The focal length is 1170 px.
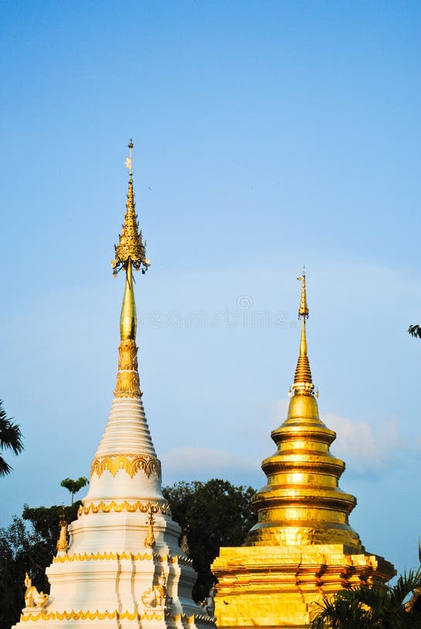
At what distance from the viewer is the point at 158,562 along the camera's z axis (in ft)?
103

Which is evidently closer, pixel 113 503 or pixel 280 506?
pixel 113 503

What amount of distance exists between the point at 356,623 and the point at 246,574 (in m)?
18.1

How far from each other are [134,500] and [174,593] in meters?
2.78

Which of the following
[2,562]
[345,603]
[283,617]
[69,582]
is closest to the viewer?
[345,603]

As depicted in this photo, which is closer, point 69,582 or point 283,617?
point 69,582

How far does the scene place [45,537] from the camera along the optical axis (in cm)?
5392

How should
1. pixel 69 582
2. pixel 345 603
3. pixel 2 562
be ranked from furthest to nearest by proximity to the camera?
pixel 2 562, pixel 69 582, pixel 345 603

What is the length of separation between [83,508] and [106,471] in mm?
1212

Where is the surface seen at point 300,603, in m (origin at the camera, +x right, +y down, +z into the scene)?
(2.91, 9.40, 38.16)

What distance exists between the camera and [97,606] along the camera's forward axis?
3044 centimetres

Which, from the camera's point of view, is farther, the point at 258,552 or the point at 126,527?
the point at 258,552

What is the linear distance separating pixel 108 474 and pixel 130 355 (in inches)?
151

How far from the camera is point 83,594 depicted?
30.9 meters

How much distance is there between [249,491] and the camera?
194ft

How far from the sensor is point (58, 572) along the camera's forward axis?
31743mm

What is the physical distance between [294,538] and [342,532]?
1700 millimetres

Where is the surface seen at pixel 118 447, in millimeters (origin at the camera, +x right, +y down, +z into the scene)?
(-2630, 3812, 33567)

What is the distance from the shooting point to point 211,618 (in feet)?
107

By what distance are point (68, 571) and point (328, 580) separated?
399 inches

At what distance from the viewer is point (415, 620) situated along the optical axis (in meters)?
21.1

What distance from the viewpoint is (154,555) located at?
1228 inches

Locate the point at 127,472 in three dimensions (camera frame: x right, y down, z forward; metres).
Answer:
(-2.35, 4.46, 33.10)
